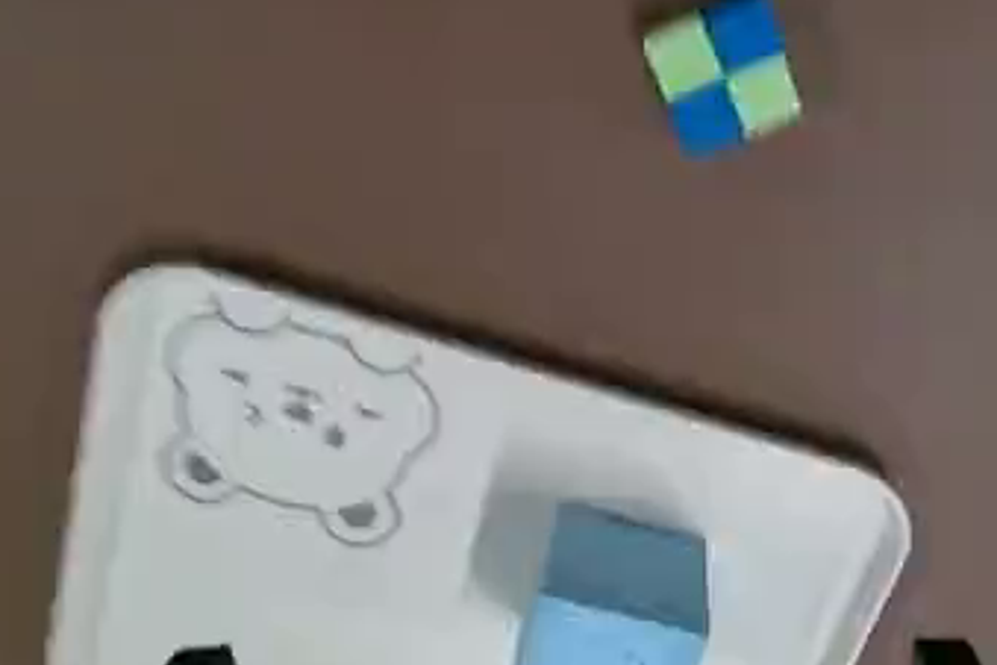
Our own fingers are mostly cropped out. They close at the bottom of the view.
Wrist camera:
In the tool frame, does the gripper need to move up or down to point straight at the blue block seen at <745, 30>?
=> up
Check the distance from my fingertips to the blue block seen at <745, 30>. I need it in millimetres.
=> 248mm
